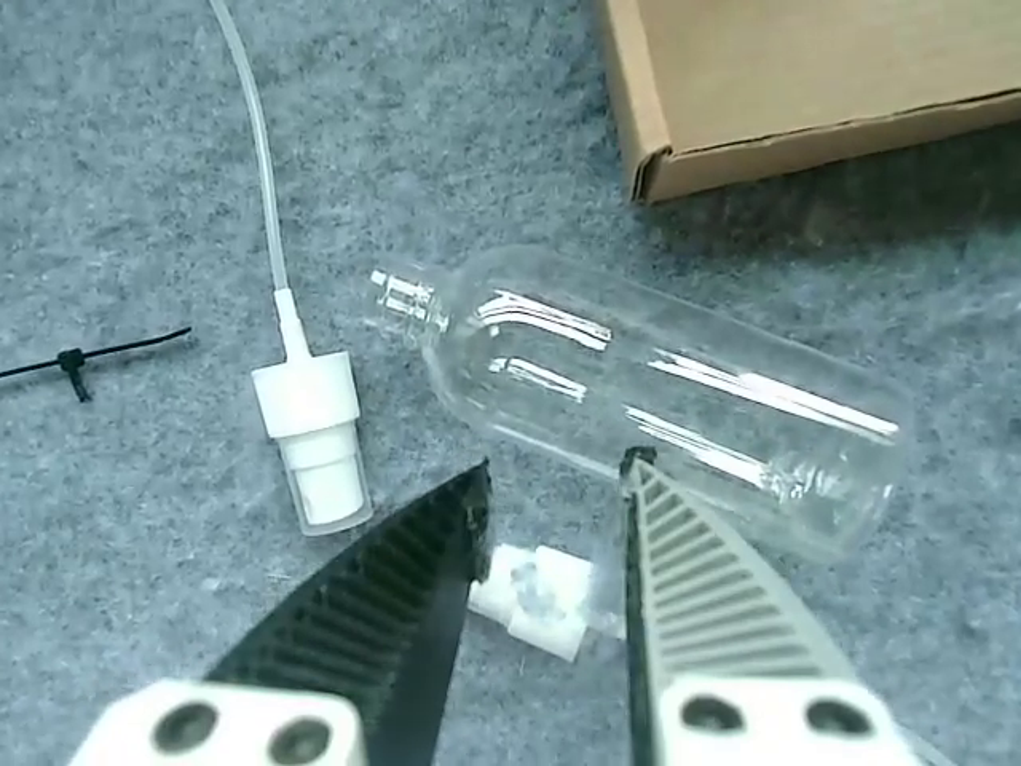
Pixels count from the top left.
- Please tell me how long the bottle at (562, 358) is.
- 133 millimeters
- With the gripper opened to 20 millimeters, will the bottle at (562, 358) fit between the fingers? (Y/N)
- N
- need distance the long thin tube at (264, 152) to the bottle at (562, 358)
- 86 millimeters
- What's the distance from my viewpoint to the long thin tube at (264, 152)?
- 170 millimeters
